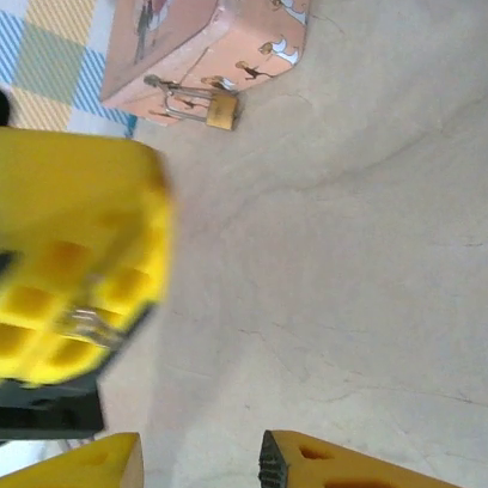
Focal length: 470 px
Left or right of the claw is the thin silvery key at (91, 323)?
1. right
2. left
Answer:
2
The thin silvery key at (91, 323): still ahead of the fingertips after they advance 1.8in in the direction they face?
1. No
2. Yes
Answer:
1
